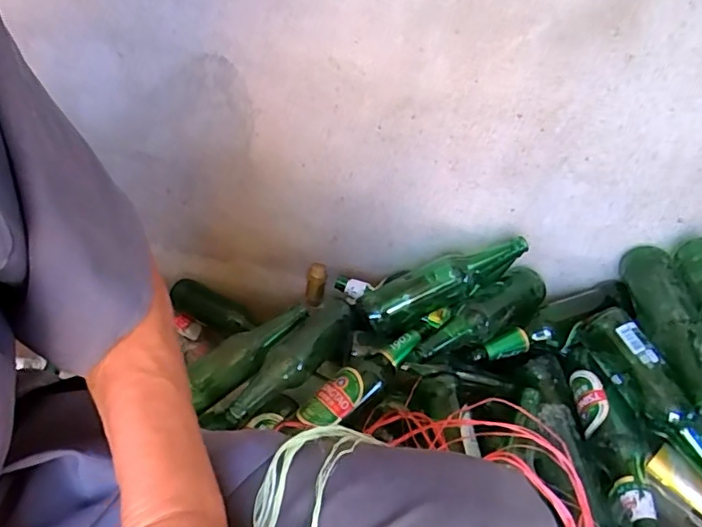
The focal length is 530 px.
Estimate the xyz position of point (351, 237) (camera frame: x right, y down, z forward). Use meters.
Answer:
(-0.001, -0.045, 0.913)

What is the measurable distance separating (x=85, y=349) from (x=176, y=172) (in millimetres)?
651

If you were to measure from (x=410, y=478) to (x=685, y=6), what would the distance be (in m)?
0.643

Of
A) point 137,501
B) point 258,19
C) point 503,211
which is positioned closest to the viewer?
point 137,501

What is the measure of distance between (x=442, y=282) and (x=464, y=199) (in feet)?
0.450

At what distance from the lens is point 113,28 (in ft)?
2.579

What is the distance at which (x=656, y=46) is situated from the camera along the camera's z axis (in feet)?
2.175

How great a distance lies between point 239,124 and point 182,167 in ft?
0.467

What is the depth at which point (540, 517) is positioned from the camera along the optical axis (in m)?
0.311

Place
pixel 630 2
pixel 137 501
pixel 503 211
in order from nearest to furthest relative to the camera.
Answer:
pixel 137 501 → pixel 630 2 → pixel 503 211

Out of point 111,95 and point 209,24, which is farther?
point 111,95

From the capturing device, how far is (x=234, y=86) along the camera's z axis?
802 millimetres

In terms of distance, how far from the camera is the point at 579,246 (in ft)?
2.677

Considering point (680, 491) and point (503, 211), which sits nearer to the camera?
point (680, 491)

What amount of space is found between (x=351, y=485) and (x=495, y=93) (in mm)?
589

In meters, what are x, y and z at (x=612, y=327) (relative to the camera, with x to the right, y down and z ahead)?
(0.348, 0.085, 0.718)

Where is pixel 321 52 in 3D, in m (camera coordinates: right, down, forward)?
(-0.043, -0.295, 0.747)

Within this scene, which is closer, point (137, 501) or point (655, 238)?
point (137, 501)

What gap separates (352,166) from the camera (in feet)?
2.759

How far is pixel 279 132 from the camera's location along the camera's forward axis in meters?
0.833

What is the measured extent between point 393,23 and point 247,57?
0.706ft

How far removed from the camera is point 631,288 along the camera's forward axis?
2.635 ft

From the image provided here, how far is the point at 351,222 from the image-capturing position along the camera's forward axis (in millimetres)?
897
